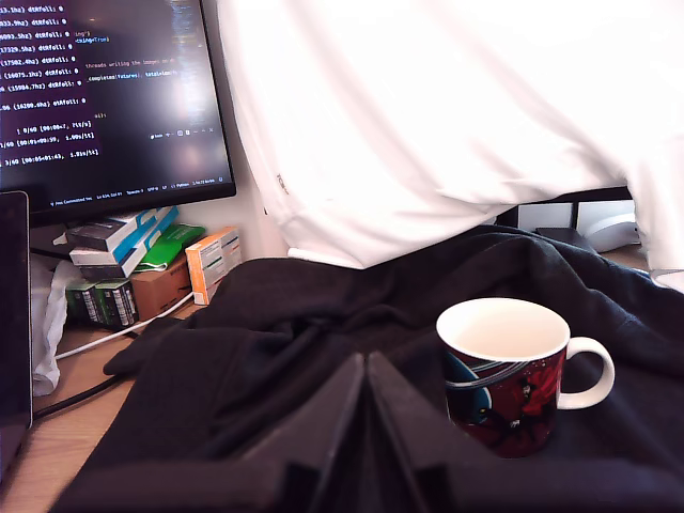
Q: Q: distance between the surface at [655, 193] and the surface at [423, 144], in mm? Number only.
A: 199
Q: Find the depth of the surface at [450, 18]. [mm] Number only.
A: 411
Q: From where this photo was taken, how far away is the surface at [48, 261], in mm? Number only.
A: 575
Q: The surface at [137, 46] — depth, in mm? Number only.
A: 520
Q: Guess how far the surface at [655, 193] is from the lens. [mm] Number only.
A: 407
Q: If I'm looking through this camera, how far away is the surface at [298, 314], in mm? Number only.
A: 461
